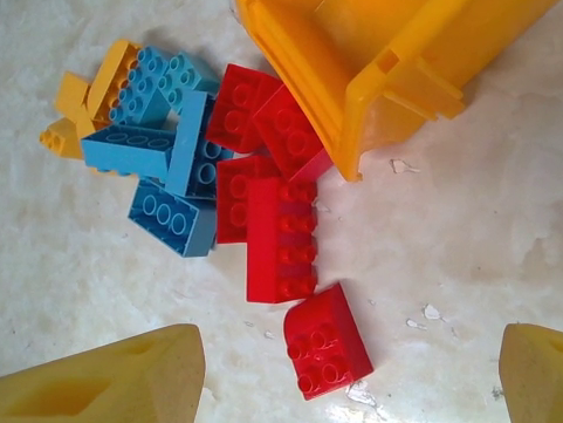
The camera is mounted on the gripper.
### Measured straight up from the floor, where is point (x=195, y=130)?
31 mm.

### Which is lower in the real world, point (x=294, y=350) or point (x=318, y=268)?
Point (x=318, y=268).

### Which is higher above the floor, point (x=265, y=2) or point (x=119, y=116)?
Point (x=265, y=2).

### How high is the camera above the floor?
212 mm.

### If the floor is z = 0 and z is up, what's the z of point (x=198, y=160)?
23 mm.

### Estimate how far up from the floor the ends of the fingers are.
129 mm.

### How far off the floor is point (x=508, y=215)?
0 mm.

